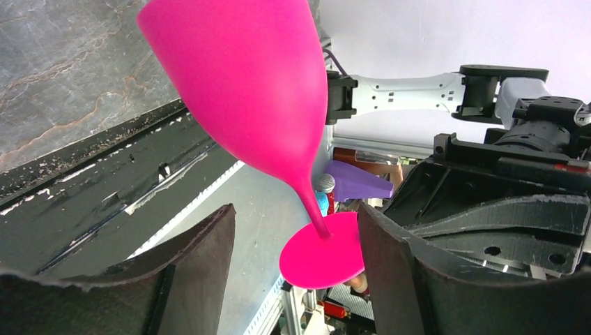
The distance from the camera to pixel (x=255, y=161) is 16.9 cm.
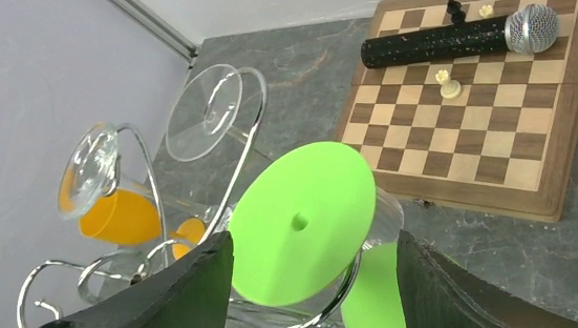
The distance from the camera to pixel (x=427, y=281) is 10.4 cm.
